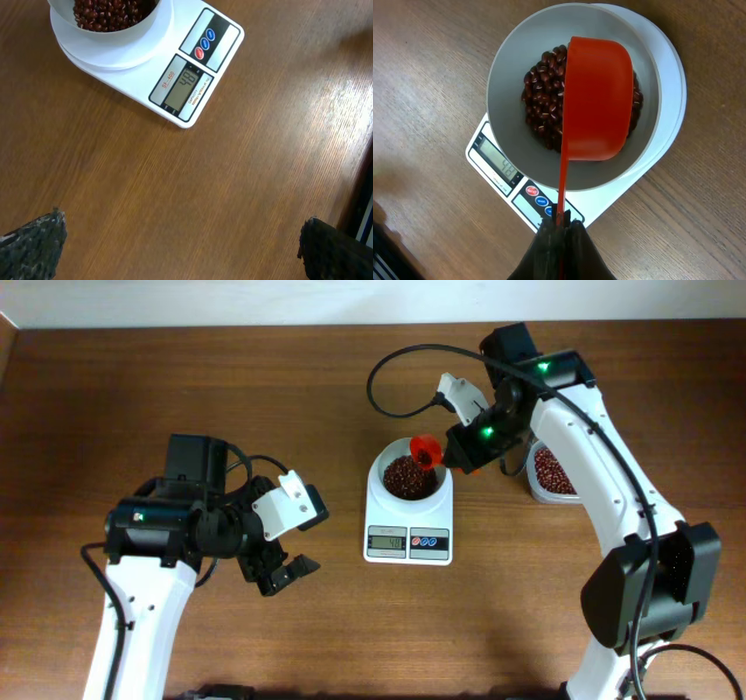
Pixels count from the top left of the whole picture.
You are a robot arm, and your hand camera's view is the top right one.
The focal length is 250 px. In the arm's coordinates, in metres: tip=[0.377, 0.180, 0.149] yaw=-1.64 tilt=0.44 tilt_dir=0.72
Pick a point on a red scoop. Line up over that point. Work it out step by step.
Red scoop: pixel (596, 98)
Going straight down, the gripper lands at: (602, 180)
Error right in the picture ≈ 0.010 m (measured parallel to the ground, though from here the point appears left of the landing spot)
Error up in the picture ≈ 0.050 m
Picture right, in the arm's axes = (cos(yaw), sin(yaw)) = (cos(-1.64), sin(-1.64)) = (-0.069, -0.998)
Picture up, in the arm's axes = (-sin(yaw), cos(yaw)) = (0.998, -0.069)
Move = error right × picture right + error up × picture up = 0.010 × (-0.069, -0.998) + 0.050 × (0.998, -0.069) = (0.049, -0.013) m
Target = tip + move = (0.377, 0.180) + (0.049, -0.013) = (0.426, 0.167) m
Distance to move = √(0.049² + (-0.013)²) = 0.051 m
Already lined up (within 0.02 m)? 0.051 ≥ 0.02, so no
